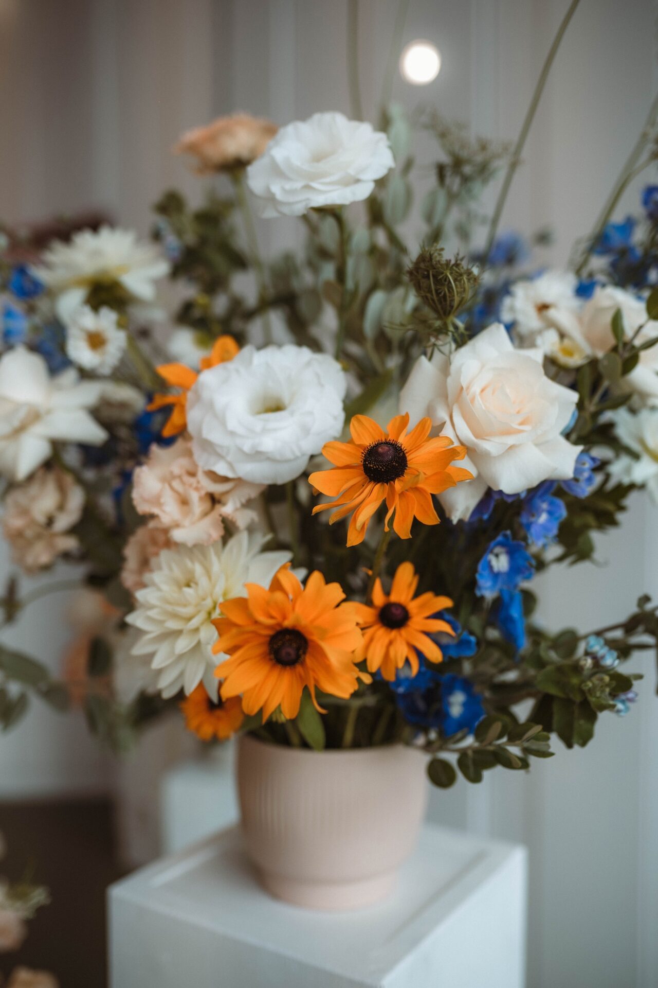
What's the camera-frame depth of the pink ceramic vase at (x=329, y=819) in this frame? 92.2 centimeters
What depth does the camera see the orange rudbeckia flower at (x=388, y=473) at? 70.1 centimeters
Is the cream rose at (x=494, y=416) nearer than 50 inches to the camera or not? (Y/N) Y
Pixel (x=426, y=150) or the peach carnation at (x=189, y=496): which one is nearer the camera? The peach carnation at (x=189, y=496)
